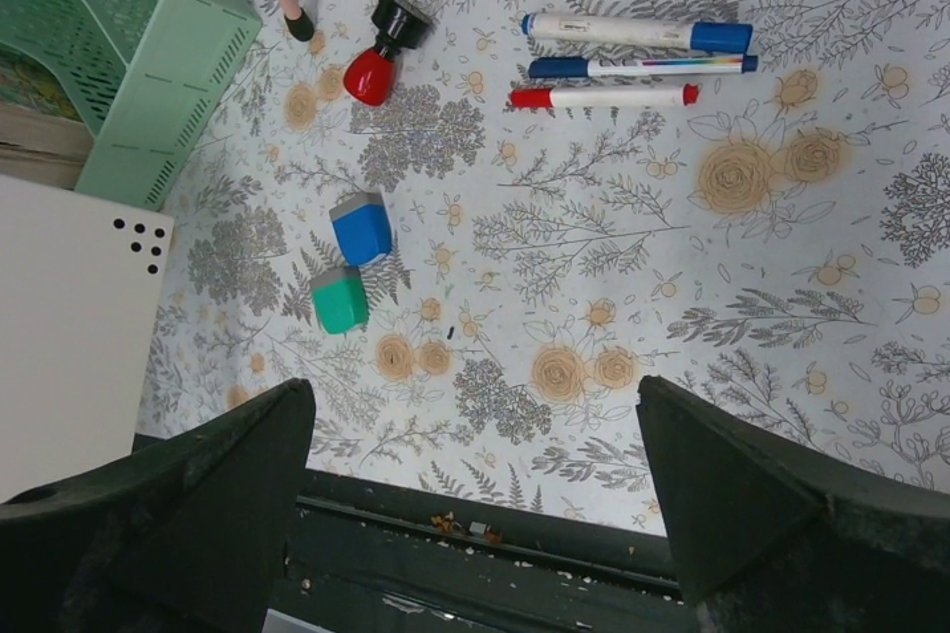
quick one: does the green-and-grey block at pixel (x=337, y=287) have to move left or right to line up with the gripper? right
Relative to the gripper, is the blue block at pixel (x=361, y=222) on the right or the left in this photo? left
